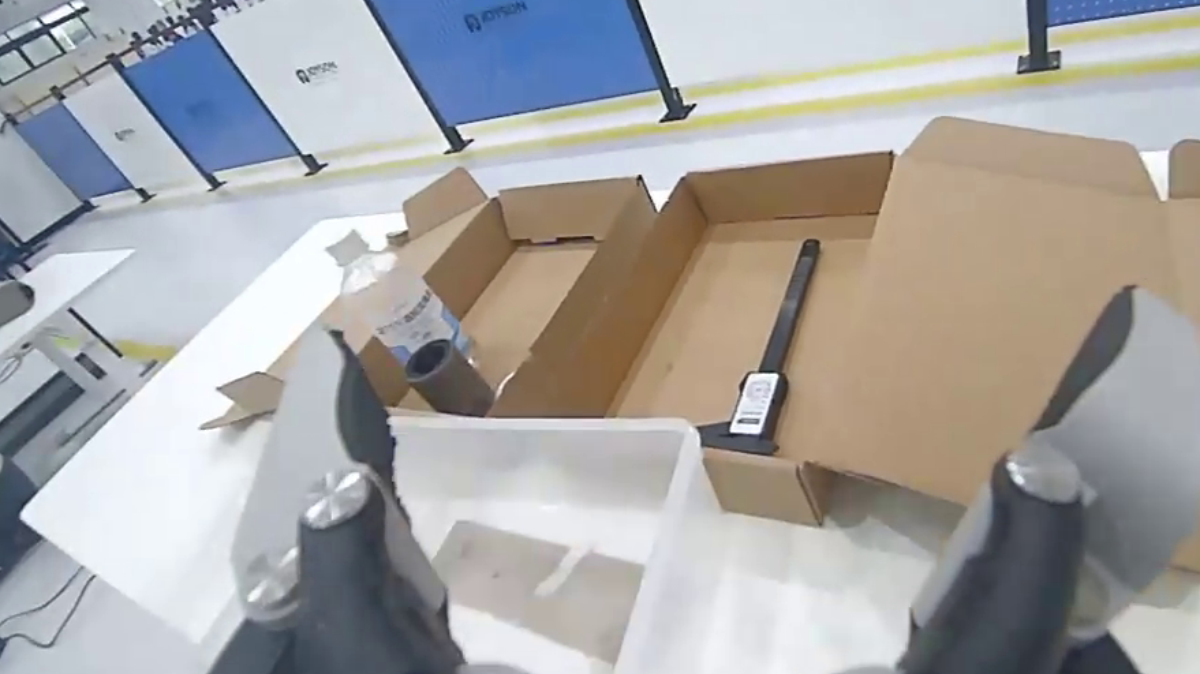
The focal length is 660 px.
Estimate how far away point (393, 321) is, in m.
0.58
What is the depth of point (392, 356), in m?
0.67
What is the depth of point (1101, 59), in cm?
210.2
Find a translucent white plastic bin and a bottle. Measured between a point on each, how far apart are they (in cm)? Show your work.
Translucent white plastic bin: pixel (604, 486), depth ≈ 45.8 cm
Bottle: pixel (385, 295), depth ≈ 57.3 cm
Difference in the image plane ≈ 24.7 cm
Depth difference = 57.3 - 45.8 = 11.5 cm
Straight-line distance = sqrt(difference in the image plane^2 + depth difference^2) = sqrt(24.7^2 + 11.5^2) = 27.2 cm
